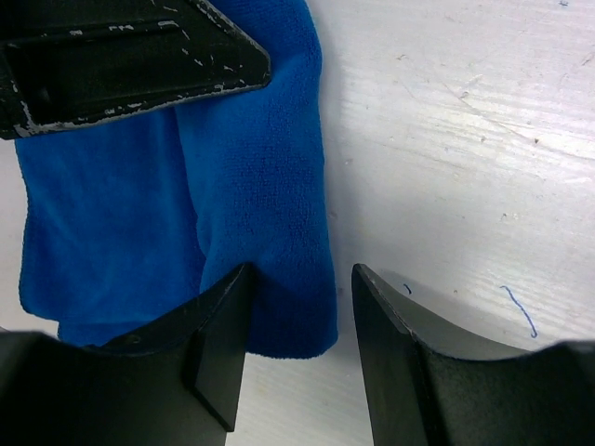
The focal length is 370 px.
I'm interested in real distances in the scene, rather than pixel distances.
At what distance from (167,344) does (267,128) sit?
0.314 ft

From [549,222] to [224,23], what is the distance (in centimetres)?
13.7

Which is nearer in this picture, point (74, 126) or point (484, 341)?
point (484, 341)

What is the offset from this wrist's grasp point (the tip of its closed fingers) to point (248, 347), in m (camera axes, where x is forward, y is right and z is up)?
(0.006, -0.023, -0.032)

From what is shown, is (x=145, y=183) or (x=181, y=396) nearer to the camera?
(x=181, y=396)

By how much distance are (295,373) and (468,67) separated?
158mm

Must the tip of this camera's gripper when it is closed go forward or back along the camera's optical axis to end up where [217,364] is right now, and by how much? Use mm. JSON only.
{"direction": "back", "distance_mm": 59}

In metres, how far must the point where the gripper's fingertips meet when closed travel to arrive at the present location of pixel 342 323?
0.04

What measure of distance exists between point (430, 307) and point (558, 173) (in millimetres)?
72

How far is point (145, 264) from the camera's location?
193 mm

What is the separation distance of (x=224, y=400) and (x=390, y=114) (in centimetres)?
12.4

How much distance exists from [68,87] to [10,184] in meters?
0.18

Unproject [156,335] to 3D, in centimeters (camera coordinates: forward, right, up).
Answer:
(7.6, -3.1, -2.2)

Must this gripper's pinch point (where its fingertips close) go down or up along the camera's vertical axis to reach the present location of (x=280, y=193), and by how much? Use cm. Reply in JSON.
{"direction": "up", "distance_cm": 3.2}

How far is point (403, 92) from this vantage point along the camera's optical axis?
0.15 meters

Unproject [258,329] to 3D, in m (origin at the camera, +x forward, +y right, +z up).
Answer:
(0.153, -0.019, -0.042)

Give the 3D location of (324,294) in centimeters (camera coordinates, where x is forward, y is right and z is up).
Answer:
(15.0, 0.8, -2.7)

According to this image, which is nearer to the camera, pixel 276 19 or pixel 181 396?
pixel 181 396

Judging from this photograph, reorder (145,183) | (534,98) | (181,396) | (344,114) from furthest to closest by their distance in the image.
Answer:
(145,183) → (344,114) → (534,98) → (181,396)

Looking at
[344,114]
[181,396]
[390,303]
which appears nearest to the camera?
[181,396]

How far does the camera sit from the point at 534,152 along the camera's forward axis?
0.14m

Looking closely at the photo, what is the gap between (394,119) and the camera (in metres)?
0.15

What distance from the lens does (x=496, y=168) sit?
143 millimetres

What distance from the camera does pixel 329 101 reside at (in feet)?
0.53

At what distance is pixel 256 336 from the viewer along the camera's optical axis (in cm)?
15.4

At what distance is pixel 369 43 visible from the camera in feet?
0.50

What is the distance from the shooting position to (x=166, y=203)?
0.18m
